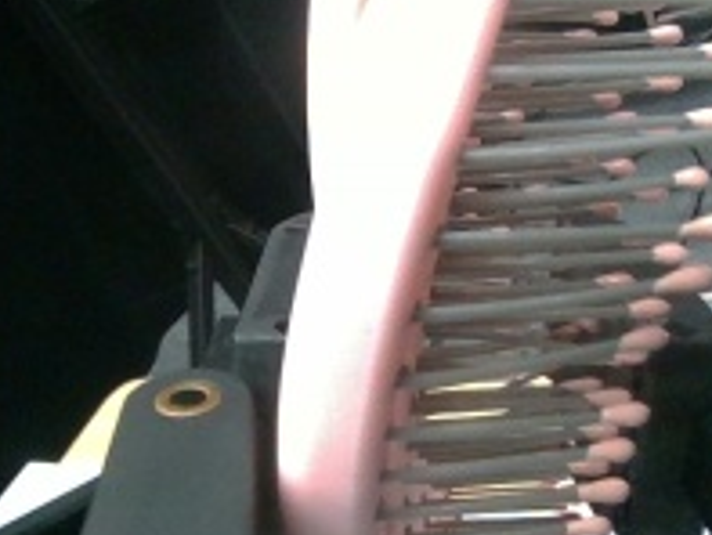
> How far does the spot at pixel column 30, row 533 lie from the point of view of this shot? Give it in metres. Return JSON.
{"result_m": 0.068}
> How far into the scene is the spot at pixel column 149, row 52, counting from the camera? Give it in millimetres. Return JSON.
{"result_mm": 1362}
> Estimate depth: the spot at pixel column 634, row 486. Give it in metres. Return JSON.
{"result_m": 0.080}
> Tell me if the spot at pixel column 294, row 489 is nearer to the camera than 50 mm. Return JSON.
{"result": false}
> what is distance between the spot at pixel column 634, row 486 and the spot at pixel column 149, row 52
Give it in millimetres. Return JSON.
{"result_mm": 1398}
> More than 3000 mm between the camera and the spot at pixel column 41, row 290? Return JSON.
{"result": false}
